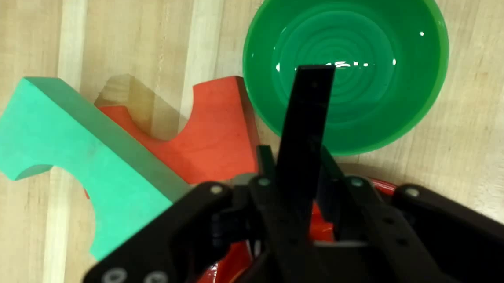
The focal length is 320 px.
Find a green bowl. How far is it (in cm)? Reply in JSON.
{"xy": [345, 106], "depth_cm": 24.2}
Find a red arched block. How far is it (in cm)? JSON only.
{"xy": [212, 136], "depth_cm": 24.2}
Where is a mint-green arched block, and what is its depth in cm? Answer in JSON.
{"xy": [80, 145], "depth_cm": 22.7}
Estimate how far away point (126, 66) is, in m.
0.299
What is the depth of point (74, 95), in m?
0.253
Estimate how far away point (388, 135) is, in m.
0.201
